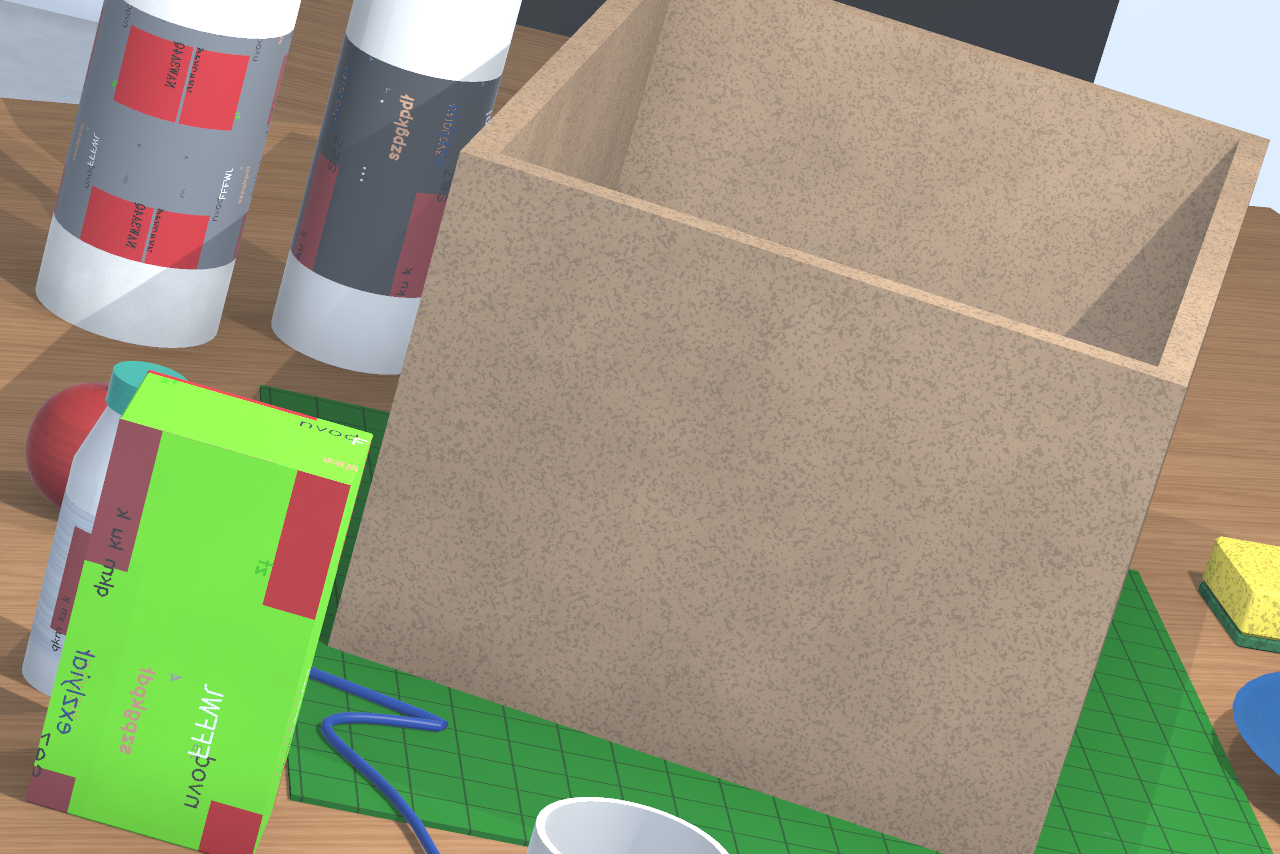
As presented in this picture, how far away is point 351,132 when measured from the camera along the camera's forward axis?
2.28 m

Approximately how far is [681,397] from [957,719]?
0.17 m

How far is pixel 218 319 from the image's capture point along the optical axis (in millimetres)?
2301

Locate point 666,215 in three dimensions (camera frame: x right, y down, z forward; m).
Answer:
(0.010, -0.083, 1.923)

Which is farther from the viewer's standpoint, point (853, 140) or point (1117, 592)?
point (853, 140)

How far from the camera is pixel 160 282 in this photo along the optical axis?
2259mm

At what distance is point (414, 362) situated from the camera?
1.96 m

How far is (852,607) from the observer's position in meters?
1.95

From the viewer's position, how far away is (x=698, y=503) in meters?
1.95

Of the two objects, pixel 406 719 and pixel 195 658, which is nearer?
pixel 195 658

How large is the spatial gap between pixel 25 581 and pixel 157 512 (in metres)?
0.24

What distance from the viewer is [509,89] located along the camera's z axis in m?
3.40

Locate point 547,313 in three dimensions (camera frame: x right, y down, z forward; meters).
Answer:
(-0.037, -0.045, 1.941)

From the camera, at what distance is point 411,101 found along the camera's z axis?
226.5cm

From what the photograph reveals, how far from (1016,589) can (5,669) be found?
1.309 feet

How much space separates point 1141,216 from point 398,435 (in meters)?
0.47

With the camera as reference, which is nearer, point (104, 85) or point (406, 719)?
point (406, 719)

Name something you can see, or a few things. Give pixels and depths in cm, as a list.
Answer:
- box (197,615): 177.4 cm
